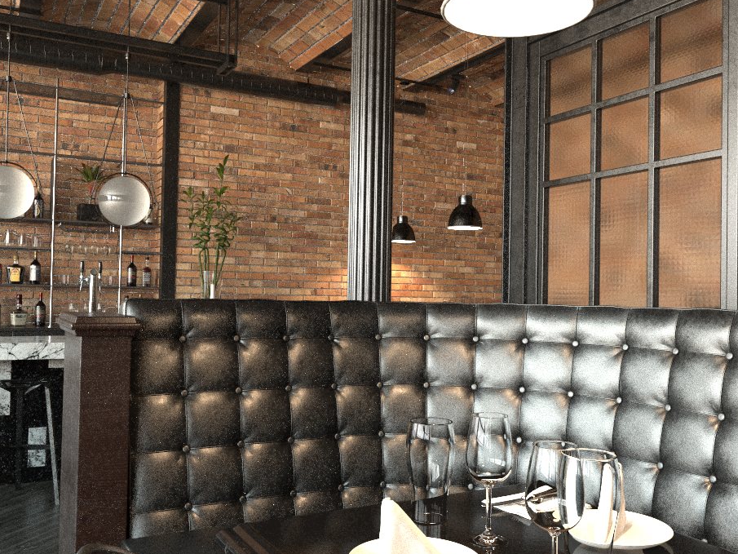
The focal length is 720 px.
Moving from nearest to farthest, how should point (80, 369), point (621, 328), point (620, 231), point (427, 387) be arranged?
point (80, 369)
point (621, 328)
point (427, 387)
point (620, 231)

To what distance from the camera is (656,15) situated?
2.85m

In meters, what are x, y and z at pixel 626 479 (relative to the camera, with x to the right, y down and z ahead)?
(0.80, 0.63, 2.23)

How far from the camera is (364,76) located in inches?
126

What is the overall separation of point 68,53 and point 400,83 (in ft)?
10.3

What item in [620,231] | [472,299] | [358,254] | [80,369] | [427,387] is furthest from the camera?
[472,299]

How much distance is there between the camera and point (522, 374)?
2.55m

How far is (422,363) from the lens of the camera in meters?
2.64

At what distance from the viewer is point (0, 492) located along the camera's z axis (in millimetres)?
4380

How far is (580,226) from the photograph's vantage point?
3207mm

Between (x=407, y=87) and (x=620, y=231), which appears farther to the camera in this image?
(x=407, y=87)

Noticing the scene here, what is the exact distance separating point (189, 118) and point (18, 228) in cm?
182

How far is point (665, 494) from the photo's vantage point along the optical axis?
211 cm

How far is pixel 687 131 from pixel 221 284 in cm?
503

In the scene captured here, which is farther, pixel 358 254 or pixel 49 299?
pixel 49 299

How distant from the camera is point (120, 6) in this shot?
20.7 feet

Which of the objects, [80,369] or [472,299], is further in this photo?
[472,299]

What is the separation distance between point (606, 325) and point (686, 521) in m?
0.66

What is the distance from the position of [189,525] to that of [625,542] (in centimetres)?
136

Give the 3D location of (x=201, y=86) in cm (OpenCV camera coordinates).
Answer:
(-155, -177, 671)

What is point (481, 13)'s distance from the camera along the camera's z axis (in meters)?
1.51

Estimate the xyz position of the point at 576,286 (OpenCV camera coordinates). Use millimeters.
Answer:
(928, 44, 3214)

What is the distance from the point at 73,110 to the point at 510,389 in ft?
18.5
